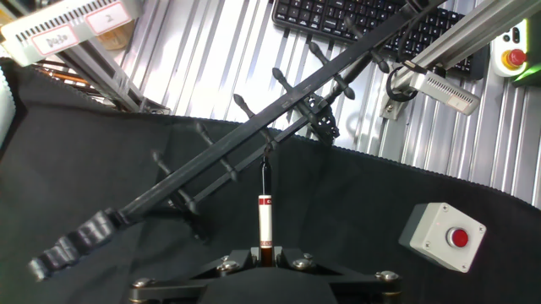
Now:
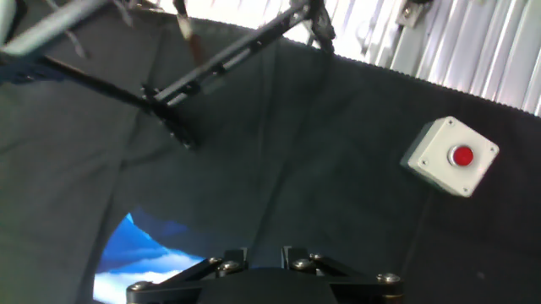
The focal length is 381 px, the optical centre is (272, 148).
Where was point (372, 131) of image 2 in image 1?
[371, 213]
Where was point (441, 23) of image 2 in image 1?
[418, 115]
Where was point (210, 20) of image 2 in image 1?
[214, 119]
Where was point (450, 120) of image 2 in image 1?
[444, 206]
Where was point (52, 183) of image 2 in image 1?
[57, 292]
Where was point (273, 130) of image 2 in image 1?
[282, 218]
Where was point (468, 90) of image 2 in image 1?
[446, 172]
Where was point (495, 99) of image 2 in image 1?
[469, 178]
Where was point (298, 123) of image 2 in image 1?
[305, 210]
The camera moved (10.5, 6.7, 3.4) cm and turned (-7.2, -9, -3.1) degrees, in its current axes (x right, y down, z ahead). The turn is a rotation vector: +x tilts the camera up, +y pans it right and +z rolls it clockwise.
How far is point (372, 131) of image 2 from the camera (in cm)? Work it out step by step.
Match in image 1: (371, 213)
Lens distortion: small
With the camera's turn undone = (371, 213) rotated by (7.2, 9, 3.1) degrees = (434, 174)
Parallax in x = 434 - 372 = 62 px
Pixels from centre = 434 - 272 = 162 px
Depth = (focal length * move right - pixels from centre * move ahead) / parallax = (381 * 10.5 - 162 * 3.4) / 62 = (4000.5 - 550.8) / 62 = 3449.7 / 62 = 55.6 cm
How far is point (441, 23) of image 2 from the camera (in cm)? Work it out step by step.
Match in image 1: (418, 115)
Lens distortion: small
With the camera's turn undone = (418, 115) rotated by (7.2, 9, 3.1) degrees = (498, 72)
Parallax in x = 498 - 441 = 57 px
Pixels from centre = 498 - 272 = 226 px
Depth = (focal length * move right - pixels from centre * move ahead) / parallax = (381 * 10.5 - 226 * 3.4) / 57 = (4000.5 - 768.4) / 57 = 3232.1 / 57 = 56.7 cm
